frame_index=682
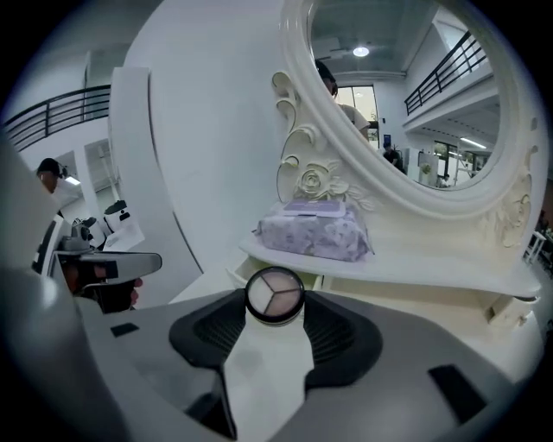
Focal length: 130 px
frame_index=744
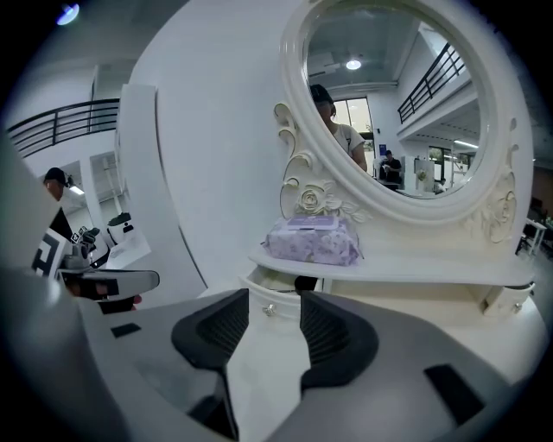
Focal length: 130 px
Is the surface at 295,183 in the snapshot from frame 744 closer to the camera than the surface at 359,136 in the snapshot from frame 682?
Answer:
Nope.
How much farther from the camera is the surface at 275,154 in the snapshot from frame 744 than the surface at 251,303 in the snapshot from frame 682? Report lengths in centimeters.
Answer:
23.4 cm.
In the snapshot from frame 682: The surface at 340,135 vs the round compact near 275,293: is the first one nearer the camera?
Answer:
Nope.
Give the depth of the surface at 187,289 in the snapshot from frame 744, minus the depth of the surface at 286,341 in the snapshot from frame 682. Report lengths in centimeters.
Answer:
69.7 cm.
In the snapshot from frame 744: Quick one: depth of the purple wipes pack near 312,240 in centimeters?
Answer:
20.8 cm.
